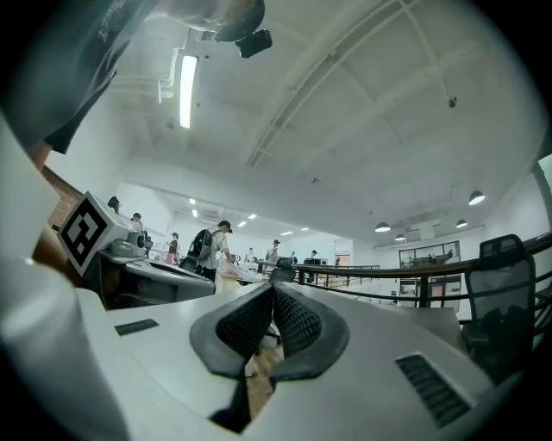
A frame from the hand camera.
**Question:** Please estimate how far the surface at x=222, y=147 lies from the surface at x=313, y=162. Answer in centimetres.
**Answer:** 240 cm

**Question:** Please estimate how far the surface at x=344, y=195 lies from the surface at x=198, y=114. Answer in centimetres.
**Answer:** 486 cm

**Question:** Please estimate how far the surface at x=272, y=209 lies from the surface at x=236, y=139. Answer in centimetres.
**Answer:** 201 cm

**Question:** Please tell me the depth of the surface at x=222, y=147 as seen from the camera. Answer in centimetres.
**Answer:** 286 cm

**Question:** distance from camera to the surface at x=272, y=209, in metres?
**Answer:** 3.60 m

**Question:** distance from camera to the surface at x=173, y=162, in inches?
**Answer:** 102 in

